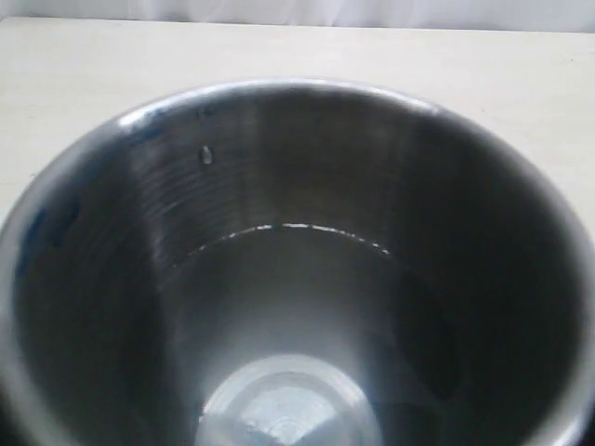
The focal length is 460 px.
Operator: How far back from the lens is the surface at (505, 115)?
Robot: 32.9 centimeters
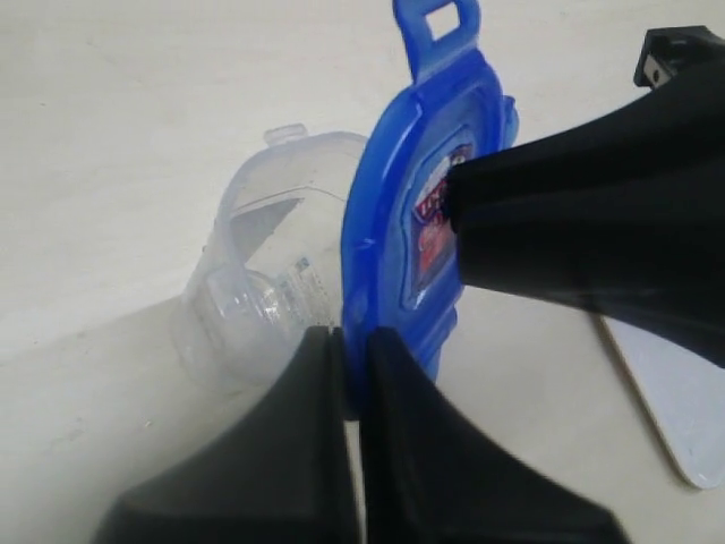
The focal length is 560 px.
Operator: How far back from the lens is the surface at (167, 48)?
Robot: 37.3 centimeters
